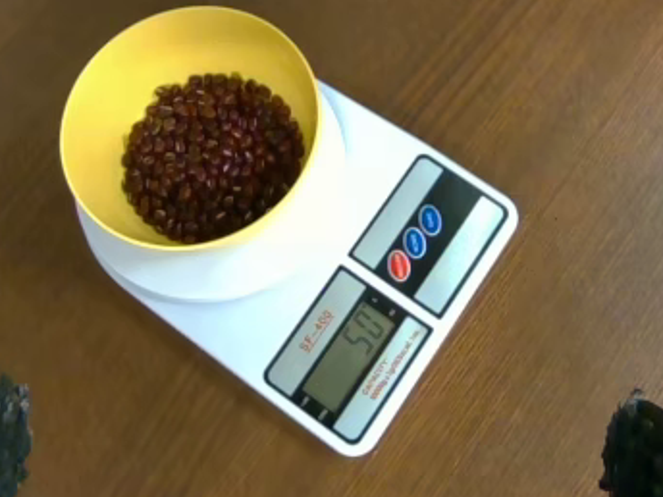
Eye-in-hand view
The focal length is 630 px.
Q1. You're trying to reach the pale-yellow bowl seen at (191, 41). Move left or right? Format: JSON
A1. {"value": "left"}

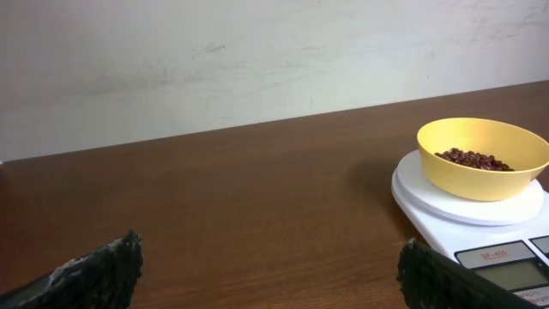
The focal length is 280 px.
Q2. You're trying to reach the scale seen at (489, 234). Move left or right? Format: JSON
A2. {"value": "right"}

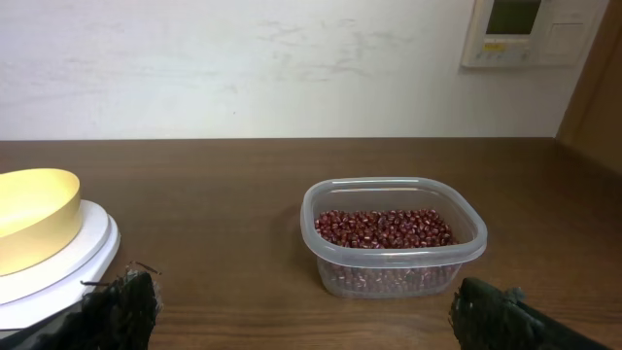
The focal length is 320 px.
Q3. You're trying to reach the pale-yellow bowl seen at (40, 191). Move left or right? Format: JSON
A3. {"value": "left"}

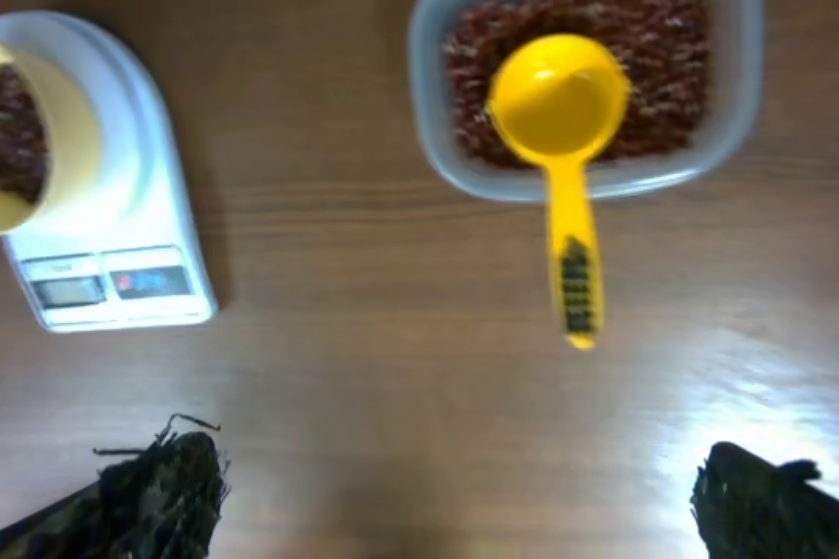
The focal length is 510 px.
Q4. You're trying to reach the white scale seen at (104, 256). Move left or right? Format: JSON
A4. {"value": "left"}

